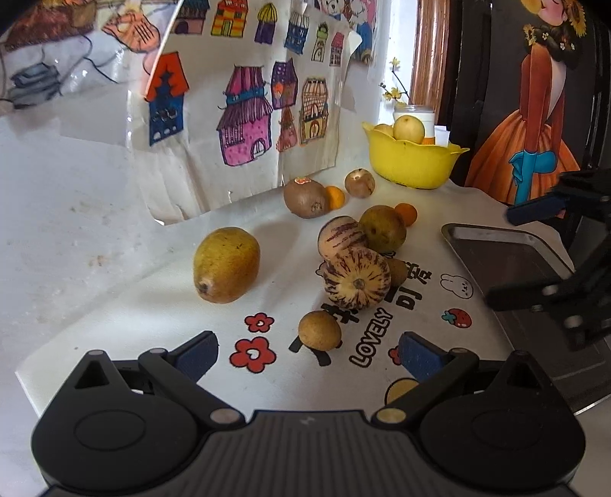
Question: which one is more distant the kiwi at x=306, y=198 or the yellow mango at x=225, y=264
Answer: the kiwi

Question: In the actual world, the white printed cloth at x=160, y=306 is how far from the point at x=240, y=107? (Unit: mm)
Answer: 209 millimeters

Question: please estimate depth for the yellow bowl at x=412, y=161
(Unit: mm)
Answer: 447 millimeters

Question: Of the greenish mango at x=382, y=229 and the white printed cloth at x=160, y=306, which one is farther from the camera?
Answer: the greenish mango

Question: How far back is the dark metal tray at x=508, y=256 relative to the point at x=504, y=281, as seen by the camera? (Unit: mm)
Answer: 47 millimeters

